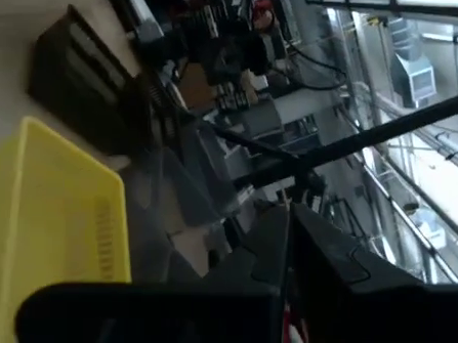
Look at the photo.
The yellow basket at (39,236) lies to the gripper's left.
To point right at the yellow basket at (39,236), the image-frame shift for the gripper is down.
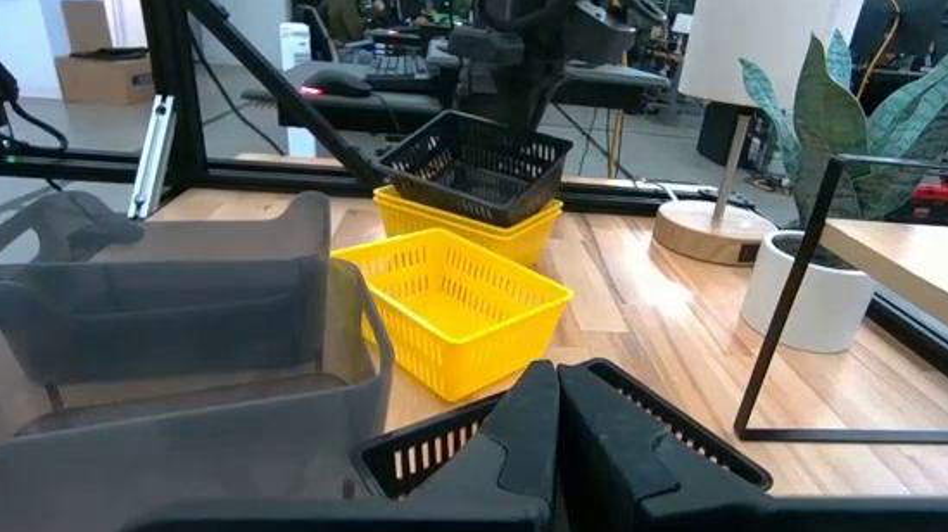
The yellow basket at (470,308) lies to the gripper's left.
